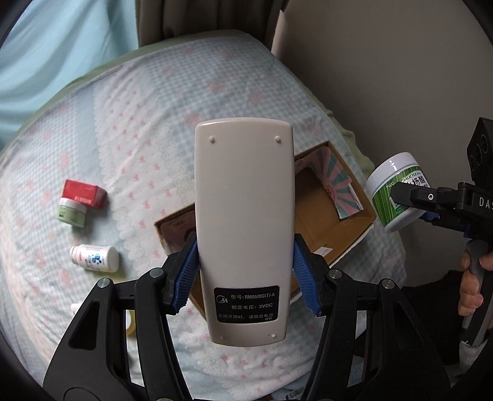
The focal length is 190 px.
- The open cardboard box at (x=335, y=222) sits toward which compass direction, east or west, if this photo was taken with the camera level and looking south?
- West.
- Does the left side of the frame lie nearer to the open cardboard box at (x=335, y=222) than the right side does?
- No.
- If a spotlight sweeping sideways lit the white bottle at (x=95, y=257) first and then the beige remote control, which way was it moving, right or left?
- Right.
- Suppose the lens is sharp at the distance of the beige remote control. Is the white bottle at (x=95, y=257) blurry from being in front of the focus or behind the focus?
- Behind the focus.
